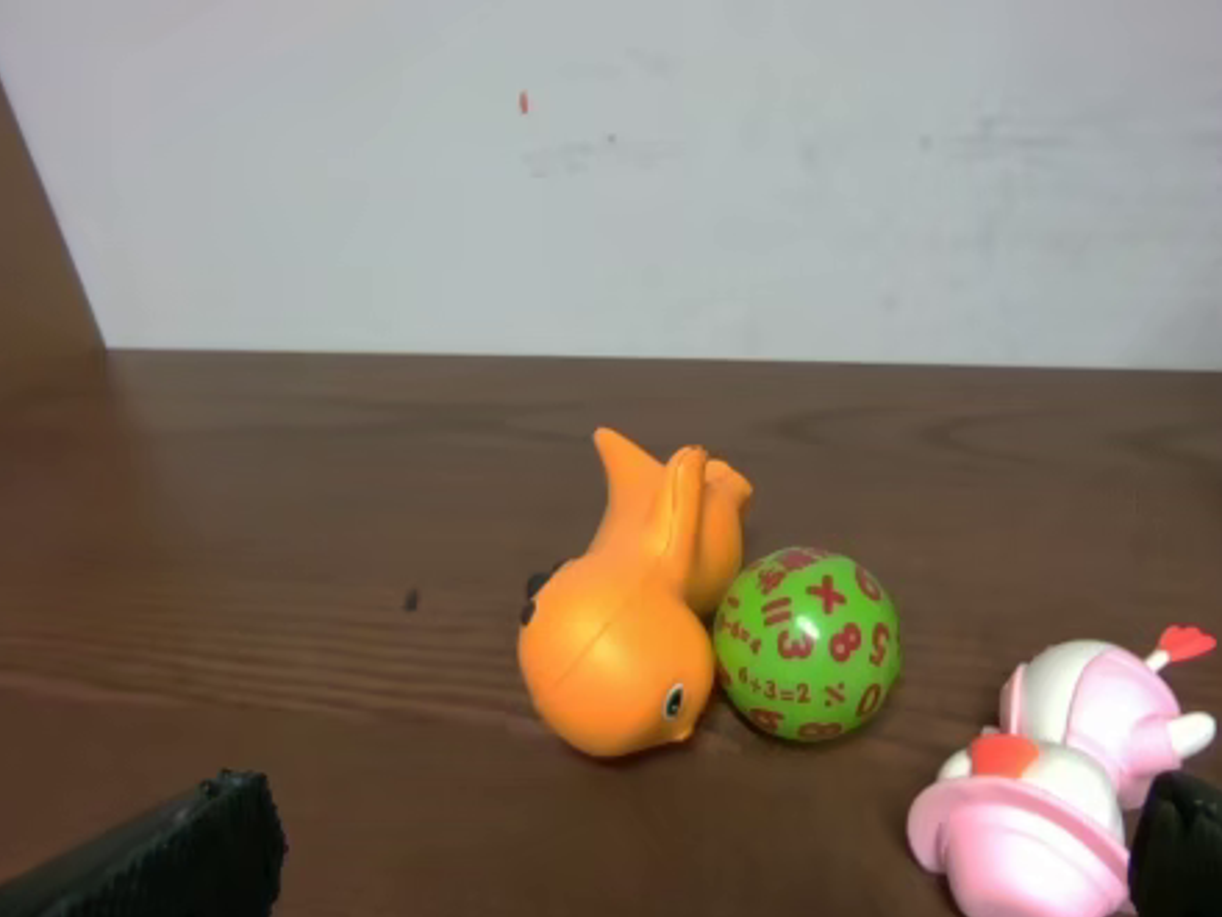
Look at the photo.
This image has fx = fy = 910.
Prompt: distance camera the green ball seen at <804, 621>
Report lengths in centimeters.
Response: The depth is 29.6 centimetres.

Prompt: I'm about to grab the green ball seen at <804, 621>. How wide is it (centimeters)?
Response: About 6.2 centimetres across.

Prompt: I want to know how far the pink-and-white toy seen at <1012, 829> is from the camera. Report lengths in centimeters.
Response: That's 24.4 centimetres.

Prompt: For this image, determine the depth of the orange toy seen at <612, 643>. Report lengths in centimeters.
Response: Depth: 29.5 centimetres.

